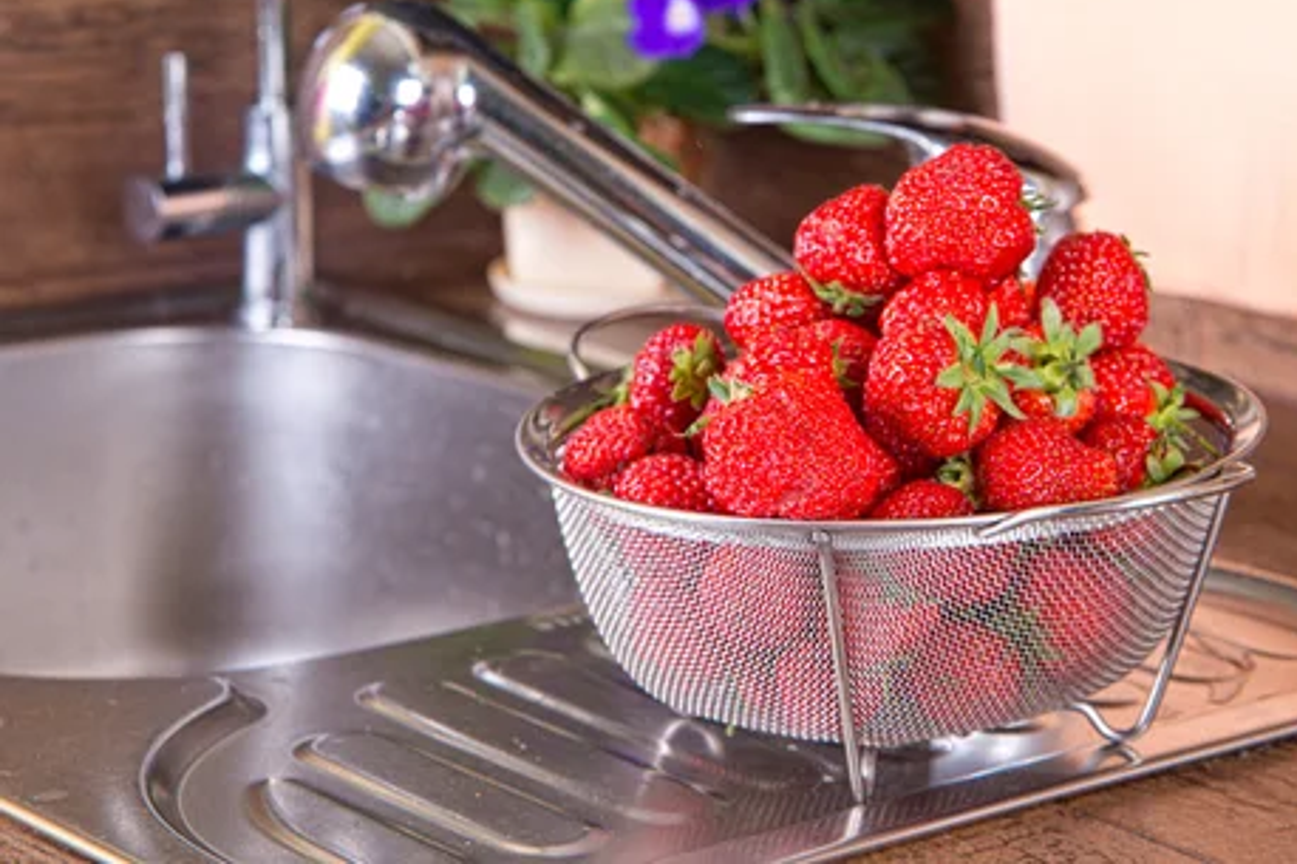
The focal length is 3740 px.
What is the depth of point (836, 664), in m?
0.999
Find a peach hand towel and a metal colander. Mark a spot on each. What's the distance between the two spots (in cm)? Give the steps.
Peach hand towel: at (1233, 103), depth ~ 134.4 cm
Metal colander: at (893, 599), depth ~ 99.0 cm
Offset across the image ~ 19.6 cm
Depth offset = 134.4 - 99.0 = 35.4 cm
Straight-line distance = sqrt(offset across the image**2 + depth offset**2) = sqrt(19.6**2 + 35.4**2) = 40.5 cm
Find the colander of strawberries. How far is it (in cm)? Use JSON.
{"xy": [899, 474], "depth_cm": 100.3}
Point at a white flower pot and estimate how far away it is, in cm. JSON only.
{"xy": [567, 267], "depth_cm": 154.6}
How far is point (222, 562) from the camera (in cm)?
147.6
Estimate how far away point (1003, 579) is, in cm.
99.4
